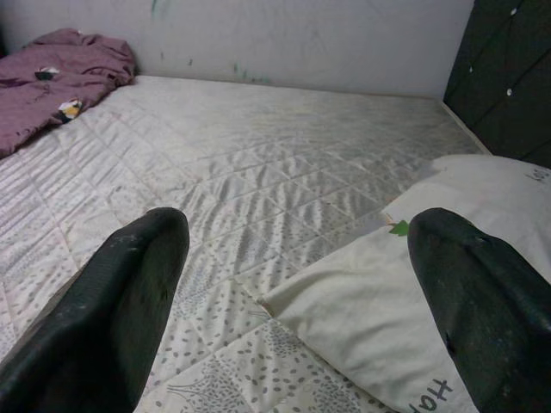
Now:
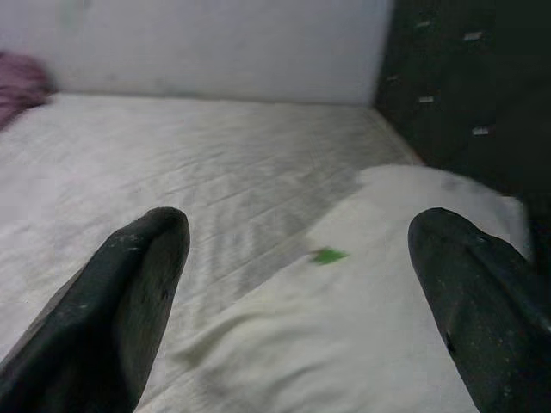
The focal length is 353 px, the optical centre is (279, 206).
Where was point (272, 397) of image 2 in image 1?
[348, 349]
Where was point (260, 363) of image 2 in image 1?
[339, 316]
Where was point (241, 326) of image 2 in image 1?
[322, 282]
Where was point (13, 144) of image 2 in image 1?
[106, 117]
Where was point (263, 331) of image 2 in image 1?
[344, 288]
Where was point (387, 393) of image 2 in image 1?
hidden
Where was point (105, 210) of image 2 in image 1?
[186, 178]
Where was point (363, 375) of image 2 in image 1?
hidden
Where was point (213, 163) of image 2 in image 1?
[284, 145]
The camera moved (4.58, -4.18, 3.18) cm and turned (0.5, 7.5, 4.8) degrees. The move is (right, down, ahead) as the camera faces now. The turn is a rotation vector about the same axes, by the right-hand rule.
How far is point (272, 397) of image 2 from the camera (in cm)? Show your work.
Match in image 1: (348, 349)
Lens distortion: small
With the camera's turn undone = (348, 349) rotated by (-0.5, -7.5, -4.8) degrees = (313, 346)
Parallax in y = 346 - 397 = -51 px
Pixels from centre = 346 - 206 = 140 px
Depth = (focal length * move down - pixels from centre * move ahead) / parallax = (353 * (-4.18) - 140 * 3.18) / (-51) = (-1475.54 - 445.2) / (-51) = -1920.74 / (-51) = 37.7 cm
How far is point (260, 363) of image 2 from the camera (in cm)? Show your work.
Match in image 1: (339, 316)
Lens distortion: small
With the camera's turn undone = (339, 316) rotated by (-0.5, -7.5, -4.8) degrees = (301, 314)
Parallax in y = 314 - 363 = -49 px
Pixels from centre = 314 - 206 = 108 px
Depth = (focal length * move down - pixels from centre * move ahead) / parallax = (353 * (-4.18) - 108 * 3.18) / (-49) = (-1475.54 - 343.44) / (-49) = -1818.98 / (-49) = 37.1 cm
